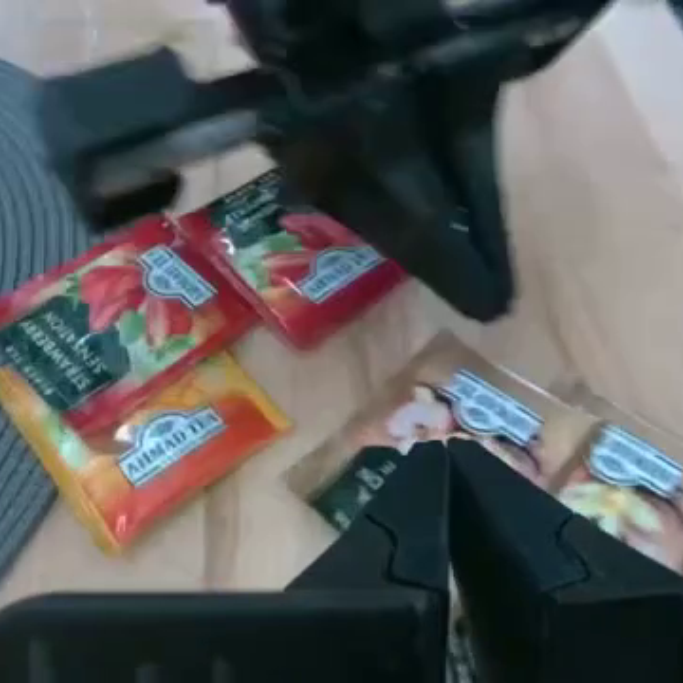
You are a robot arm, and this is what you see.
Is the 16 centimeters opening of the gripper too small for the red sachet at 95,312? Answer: no
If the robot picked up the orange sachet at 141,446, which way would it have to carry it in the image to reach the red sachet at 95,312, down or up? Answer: up
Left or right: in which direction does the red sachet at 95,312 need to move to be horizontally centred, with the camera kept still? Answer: right
